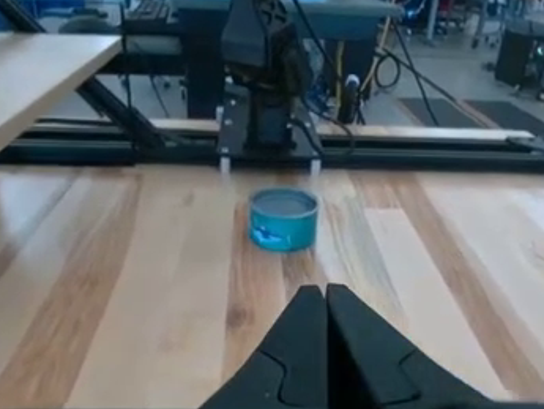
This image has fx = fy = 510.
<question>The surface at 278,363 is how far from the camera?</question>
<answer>6.8 centimeters</answer>
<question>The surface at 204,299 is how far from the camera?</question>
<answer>38.8 centimeters</answer>
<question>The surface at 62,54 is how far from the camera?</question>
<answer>44.7 centimeters</answer>
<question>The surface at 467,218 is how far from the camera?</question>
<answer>53.2 centimeters</answer>
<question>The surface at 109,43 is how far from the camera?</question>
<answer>50.5 centimeters</answer>
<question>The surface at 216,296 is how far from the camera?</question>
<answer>39.3 centimeters</answer>
